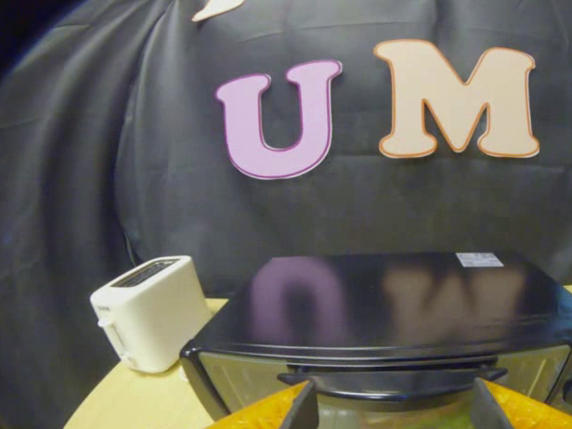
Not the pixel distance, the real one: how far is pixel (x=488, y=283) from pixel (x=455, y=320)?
8.2 cm
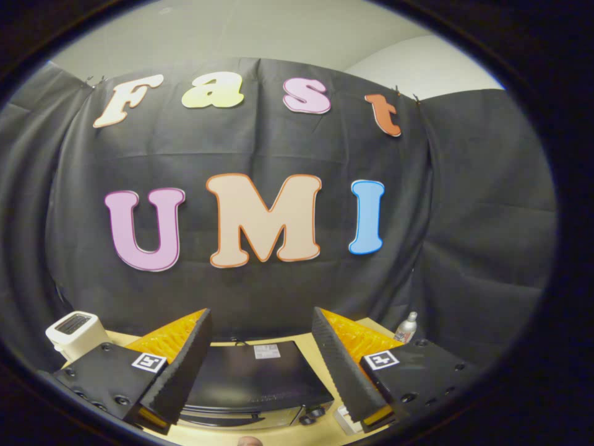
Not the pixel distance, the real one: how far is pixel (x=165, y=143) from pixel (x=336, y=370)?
73.4 cm
